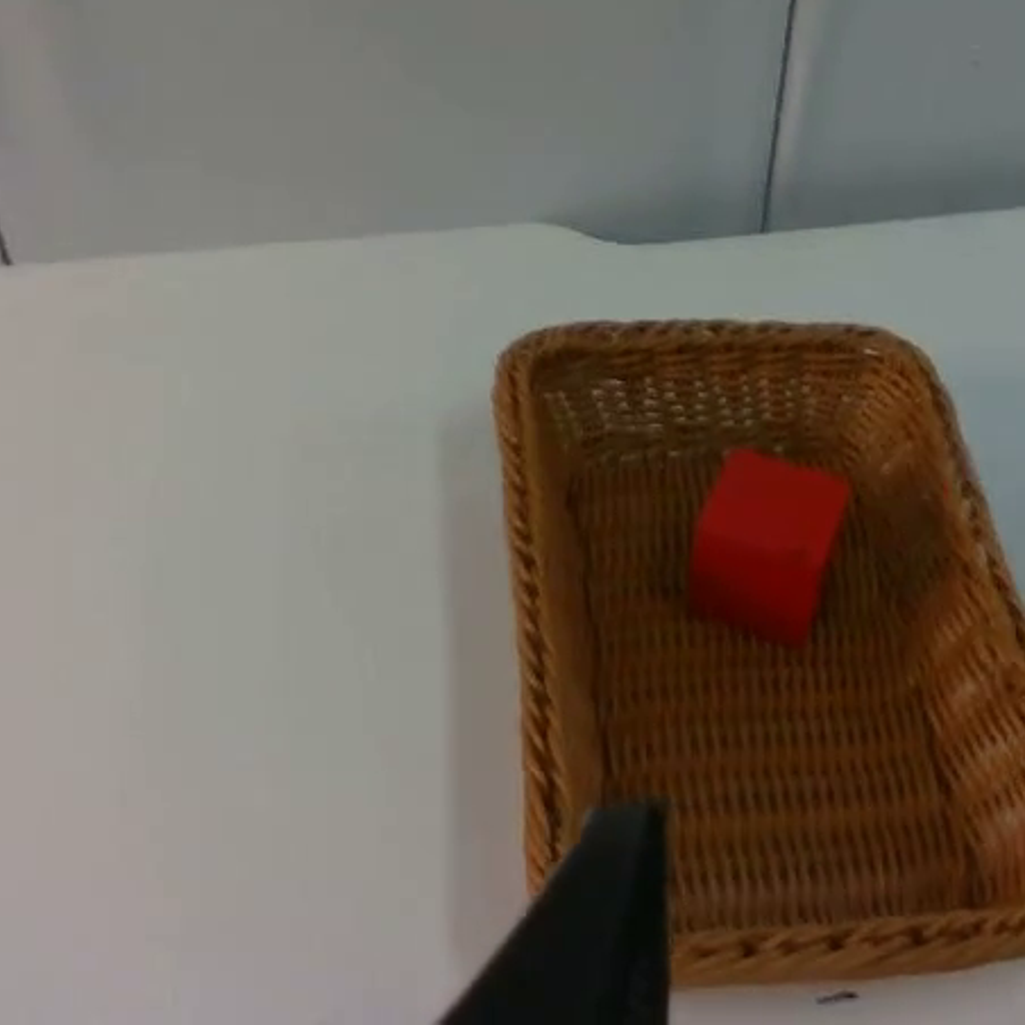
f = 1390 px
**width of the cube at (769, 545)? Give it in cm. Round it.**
I'd put it at 5 cm.

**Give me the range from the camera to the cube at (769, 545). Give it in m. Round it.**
That's 0.50 m.

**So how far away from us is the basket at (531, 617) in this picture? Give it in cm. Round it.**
Somewhere near 47 cm.

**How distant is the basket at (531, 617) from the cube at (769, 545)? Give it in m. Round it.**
Somewhere around 0.09 m.

